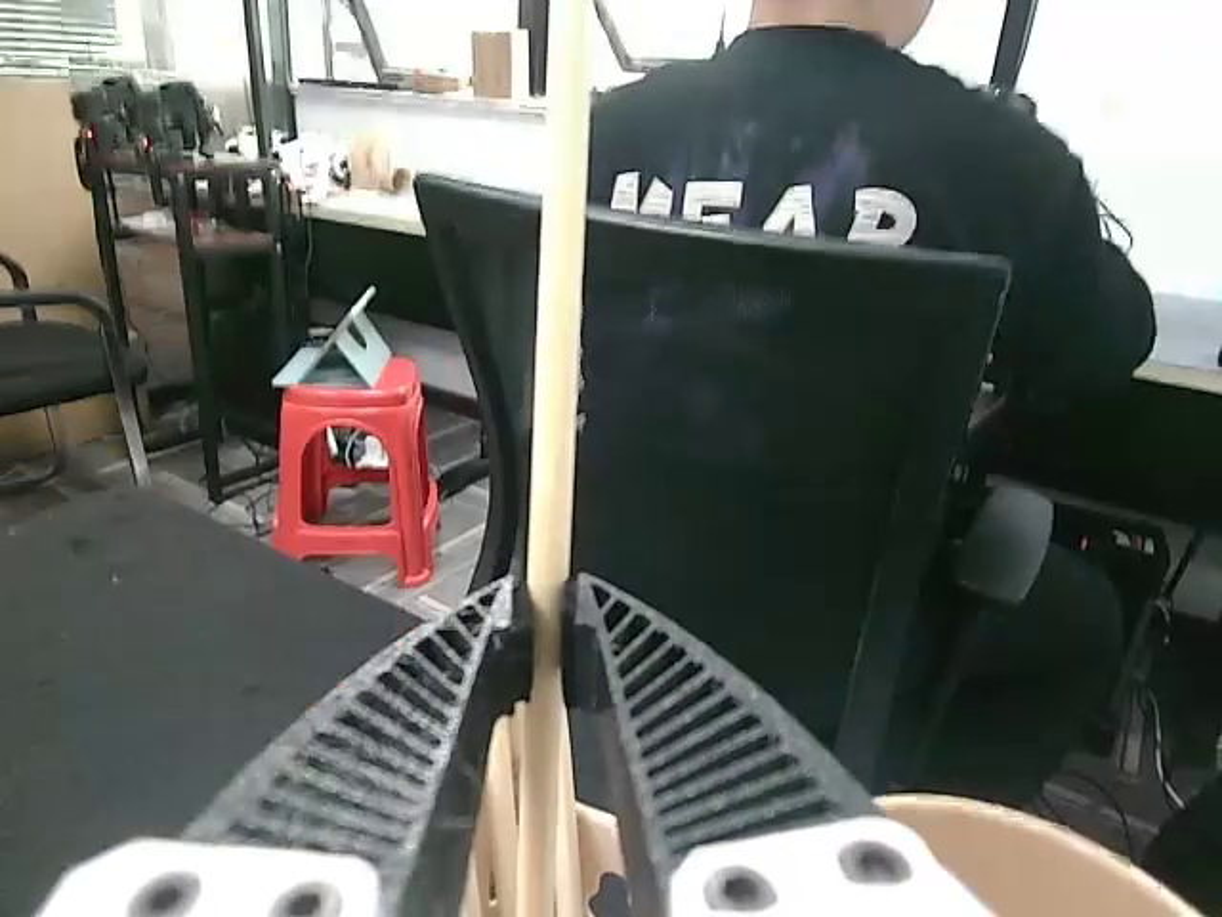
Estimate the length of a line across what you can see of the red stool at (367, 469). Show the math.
Physical span ≈ 29.0 cm
Edges: (280, 464), (428, 473)
Apparent span = sqrt((428 - 280)^2 + (473 - 464)^2) = 148 px
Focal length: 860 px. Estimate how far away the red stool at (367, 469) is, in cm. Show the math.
Distance = focal length * physical span / apparent span = 860 * 29.0 / 148 = 168.5 cm
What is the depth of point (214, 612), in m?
0.475
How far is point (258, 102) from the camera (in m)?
2.046
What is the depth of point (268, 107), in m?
2.071
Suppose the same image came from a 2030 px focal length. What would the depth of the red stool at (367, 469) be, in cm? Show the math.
Distance = focal length * physical span / apparent span = 2030 * 29.0 / 148 = 397.8 cm
